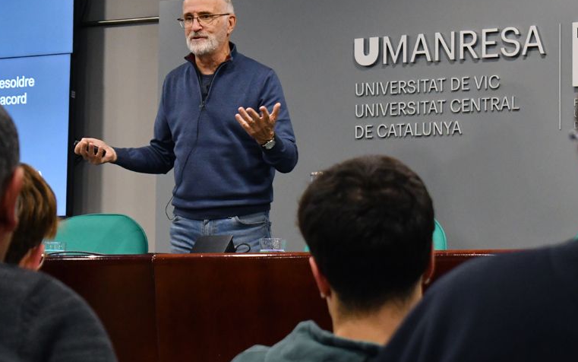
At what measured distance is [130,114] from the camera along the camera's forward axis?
596 cm

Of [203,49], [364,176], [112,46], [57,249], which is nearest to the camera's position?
[364,176]

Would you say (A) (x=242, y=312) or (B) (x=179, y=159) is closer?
(A) (x=242, y=312)

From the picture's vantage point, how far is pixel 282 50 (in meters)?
5.57

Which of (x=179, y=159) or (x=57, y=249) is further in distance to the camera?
(x=179, y=159)

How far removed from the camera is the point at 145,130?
5.94 m

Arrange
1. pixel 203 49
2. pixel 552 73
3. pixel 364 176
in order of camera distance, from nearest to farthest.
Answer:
pixel 364 176
pixel 203 49
pixel 552 73

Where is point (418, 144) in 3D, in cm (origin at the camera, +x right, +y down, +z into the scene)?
(72, -21, 535)

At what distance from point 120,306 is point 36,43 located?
374 centimetres

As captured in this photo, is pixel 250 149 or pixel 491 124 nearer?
pixel 250 149

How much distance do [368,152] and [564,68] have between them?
3.83ft

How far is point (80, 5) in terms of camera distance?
238 inches

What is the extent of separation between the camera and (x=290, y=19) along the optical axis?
18.3 ft

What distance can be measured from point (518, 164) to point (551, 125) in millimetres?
265

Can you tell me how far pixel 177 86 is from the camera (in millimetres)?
4411

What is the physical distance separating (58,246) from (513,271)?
284 centimetres

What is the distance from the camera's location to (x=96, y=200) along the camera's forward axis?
236 inches

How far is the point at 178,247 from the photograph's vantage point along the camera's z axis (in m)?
4.14

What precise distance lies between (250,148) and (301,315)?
1818 millimetres

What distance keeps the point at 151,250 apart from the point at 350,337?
15.1ft

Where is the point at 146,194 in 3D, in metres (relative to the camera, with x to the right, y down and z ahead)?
(-0.88, 0.08, 5.91)

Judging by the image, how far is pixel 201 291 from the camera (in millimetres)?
2507

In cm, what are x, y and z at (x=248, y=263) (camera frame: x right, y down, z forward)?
(-10, 21, 245)
